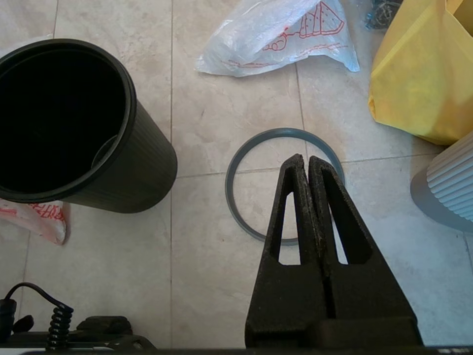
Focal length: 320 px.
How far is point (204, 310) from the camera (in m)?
0.62
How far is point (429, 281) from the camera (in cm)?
62.1
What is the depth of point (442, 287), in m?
0.62
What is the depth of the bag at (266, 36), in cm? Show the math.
Actual size ≈ 31.5 cm
Edges: (209, 39), (349, 33)
Size in the image = √((349 − 209)² + (39 − 33)²) = 140 px
Depth = focal length × actual size ÷ size in the image = 320 × 31.5 ÷ 140 = 72.0 cm
